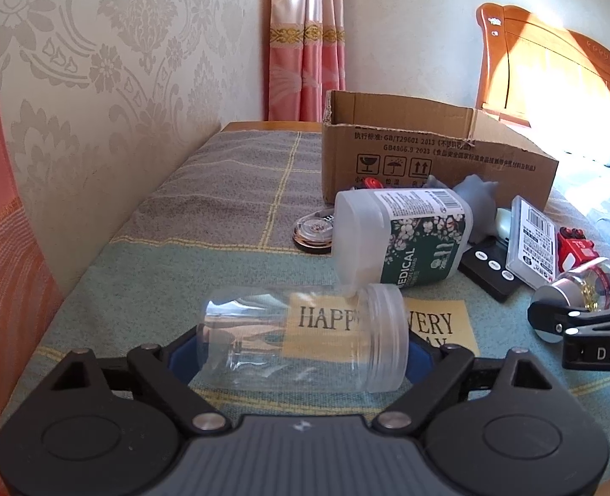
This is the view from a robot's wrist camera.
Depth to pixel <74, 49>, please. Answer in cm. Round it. about 15 centimeters
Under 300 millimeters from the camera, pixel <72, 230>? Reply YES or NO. YES
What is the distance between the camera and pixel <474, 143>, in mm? about 240 millimeters
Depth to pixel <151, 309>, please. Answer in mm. about 186 millimeters
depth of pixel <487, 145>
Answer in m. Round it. about 0.24 meters
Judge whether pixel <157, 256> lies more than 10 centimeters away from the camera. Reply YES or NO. YES
